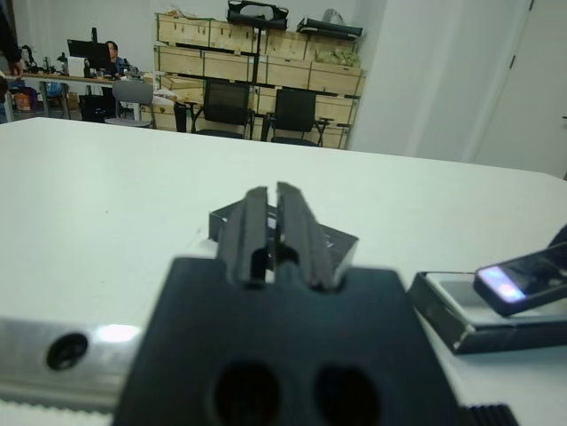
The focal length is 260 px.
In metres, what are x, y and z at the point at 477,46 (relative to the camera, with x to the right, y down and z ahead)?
(1.772, -1.420, 2.160)

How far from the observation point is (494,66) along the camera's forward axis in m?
2.202

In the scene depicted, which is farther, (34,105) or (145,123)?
(34,105)

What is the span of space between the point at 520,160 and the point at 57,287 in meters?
2.910

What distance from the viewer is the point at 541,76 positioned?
1914 mm

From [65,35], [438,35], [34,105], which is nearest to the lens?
[438,35]

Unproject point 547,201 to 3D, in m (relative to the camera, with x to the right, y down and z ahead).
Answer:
(0.524, -0.025, 0.476)

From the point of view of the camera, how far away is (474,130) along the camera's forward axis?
2403 mm

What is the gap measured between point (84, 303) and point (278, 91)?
2.453m

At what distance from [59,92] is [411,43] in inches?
165.26

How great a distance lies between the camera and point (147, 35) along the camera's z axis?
3.007 metres

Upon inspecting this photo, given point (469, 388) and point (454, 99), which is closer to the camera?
point (469, 388)

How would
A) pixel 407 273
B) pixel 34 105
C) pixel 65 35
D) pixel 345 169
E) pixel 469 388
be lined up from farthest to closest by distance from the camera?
1. pixel 34 105
2. pixel 65 35
3. pixel 345 169
4. pixel 407 273
5. pixel 469 388

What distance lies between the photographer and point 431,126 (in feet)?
7.937

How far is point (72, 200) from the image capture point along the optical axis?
257mm

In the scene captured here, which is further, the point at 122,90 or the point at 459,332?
the point at 122,90

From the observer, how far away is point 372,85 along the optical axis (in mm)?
2339

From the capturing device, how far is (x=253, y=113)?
243.4 centimetres

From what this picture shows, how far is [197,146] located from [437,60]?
2.617 m

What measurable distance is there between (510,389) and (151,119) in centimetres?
273.6

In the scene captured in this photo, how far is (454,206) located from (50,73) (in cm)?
353.3

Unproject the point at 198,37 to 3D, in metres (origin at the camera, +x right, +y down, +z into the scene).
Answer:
(-0.613, -1.570, 2.320)

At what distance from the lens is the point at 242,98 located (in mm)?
2340
